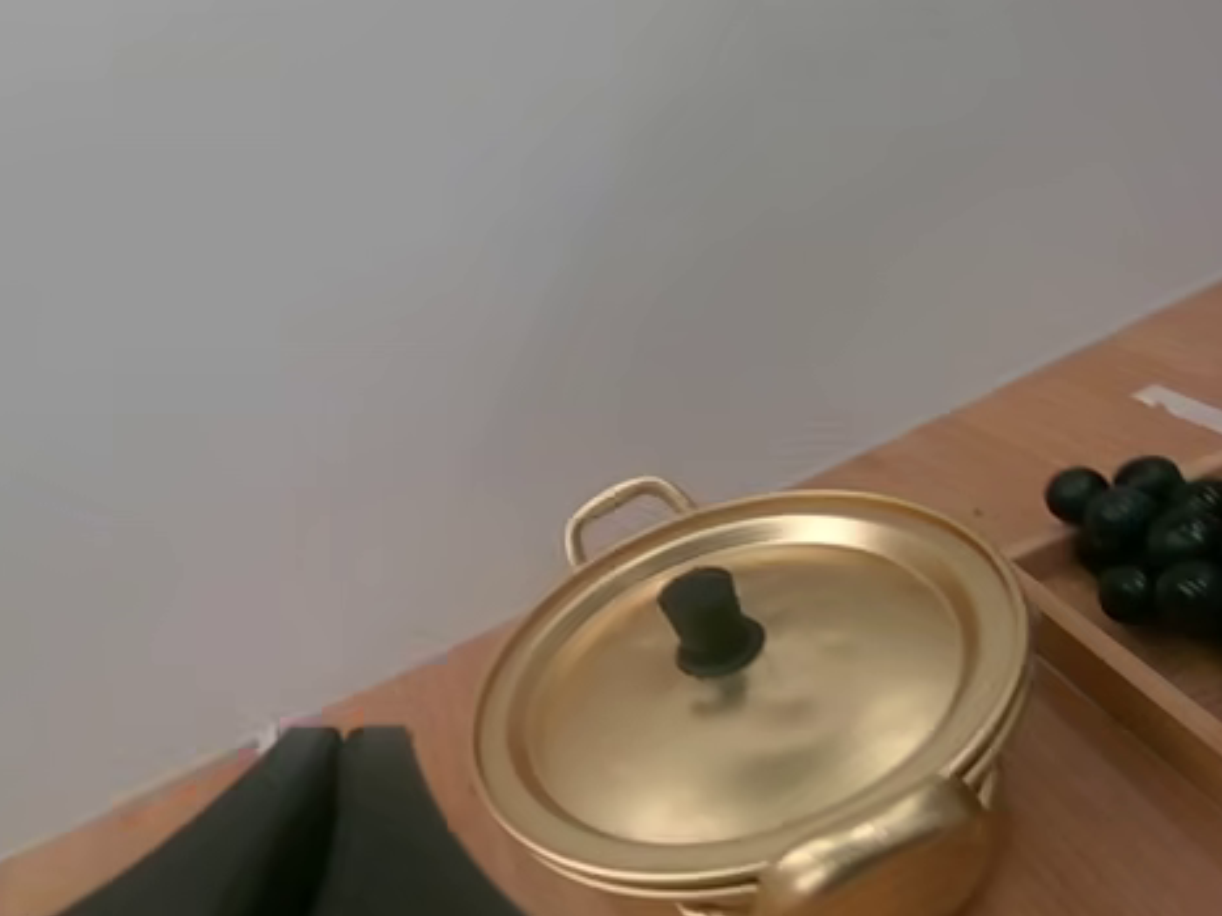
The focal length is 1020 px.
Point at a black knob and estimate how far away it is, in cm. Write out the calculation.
Pixel: (723, 642)
Endpoints: (695, 568), (729, 673)
Apparent size = √((729 - 695)² + (673 - 568)²) = 110 px
Physical size ≈ 3.2 cm
Distance = focal length × physical size / apparent size = 1020 × 3.2 / 110 = 29.7 cm
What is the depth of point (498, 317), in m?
0.465
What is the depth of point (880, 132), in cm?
45.1
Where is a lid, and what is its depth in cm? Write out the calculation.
Pixel: (689, 721)
Endpoints: (490, 804), (1001, 557)
Apparent size = √((1001 - 490)² + (804 - 557)²) = 568 px
Physical size ≈ 16.6 cm
Distance = focal length × physical size / apparent size = 1020 × 16.6 / 568 = 29.8 cm
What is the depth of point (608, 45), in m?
0.422
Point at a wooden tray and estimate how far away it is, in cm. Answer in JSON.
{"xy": [1184, 694], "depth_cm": 28.6}
